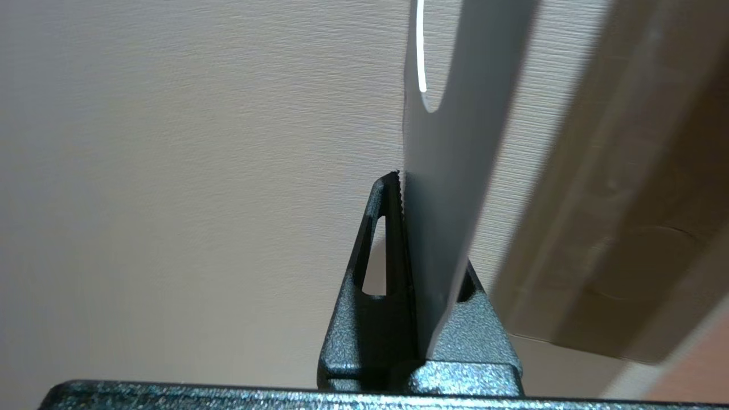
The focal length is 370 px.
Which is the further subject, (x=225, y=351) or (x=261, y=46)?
(x=225, y=351)

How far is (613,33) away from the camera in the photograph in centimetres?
10.3

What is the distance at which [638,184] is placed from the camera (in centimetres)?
11.6

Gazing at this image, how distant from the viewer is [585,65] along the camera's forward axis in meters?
0.110

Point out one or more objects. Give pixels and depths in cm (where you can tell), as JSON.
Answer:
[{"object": "tall brownish handle plate", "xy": [626, 228], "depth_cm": 12.5}, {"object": "sign", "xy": [450, 170]}]

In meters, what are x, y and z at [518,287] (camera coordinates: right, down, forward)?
(0.064, 0.034, 0.154)

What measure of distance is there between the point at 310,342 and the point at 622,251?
0.525 feet

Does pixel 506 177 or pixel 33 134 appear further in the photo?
pixel 33 134

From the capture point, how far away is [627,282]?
0.139 m

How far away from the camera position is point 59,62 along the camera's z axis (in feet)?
0.449

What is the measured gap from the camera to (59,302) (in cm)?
22.9

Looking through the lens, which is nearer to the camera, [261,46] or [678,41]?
[678,41]

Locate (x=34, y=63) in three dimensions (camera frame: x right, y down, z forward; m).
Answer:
(-0.126, -0.055, 0.139)

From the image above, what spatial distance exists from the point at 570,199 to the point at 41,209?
0.242m

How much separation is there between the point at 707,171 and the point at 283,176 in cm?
14.3

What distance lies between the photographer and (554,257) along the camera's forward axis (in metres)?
0.139

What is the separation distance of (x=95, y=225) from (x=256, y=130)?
0.112m

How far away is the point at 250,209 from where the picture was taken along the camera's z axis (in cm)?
16.3
